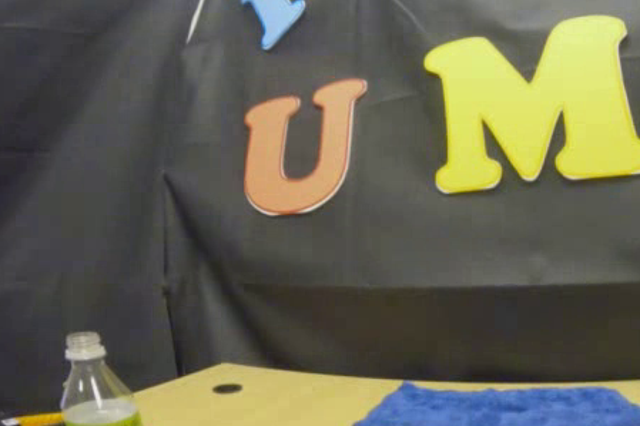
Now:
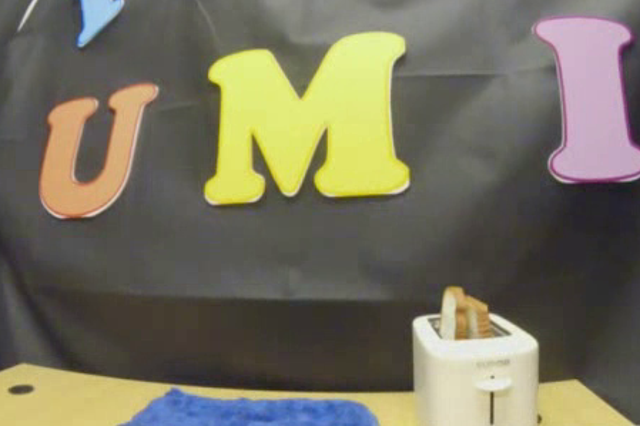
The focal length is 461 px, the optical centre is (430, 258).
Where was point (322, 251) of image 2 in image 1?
[567, 235]
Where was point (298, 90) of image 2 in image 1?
[525, 75]
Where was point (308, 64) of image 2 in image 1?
[530, 50]
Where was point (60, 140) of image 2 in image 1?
[263, 139]
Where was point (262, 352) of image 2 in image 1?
[506, 342]
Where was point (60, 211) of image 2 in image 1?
[271, 208]
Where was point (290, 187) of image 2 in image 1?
[529, 171]
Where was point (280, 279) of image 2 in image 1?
[528, 266]
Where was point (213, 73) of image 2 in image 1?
[428, 63]
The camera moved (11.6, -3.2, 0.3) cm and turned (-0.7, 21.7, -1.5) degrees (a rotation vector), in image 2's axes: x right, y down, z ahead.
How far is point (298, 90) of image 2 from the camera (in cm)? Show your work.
Same point in image 1: (525, 75)
Lens distortion: too large to triangulate
Depth by eye ≈ 70.0 cm
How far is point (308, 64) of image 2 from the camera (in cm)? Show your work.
Same point in image 1: (530, 50)
Lens distortion: too large to triangulate
Depth by eye ≈ 69.7 cm
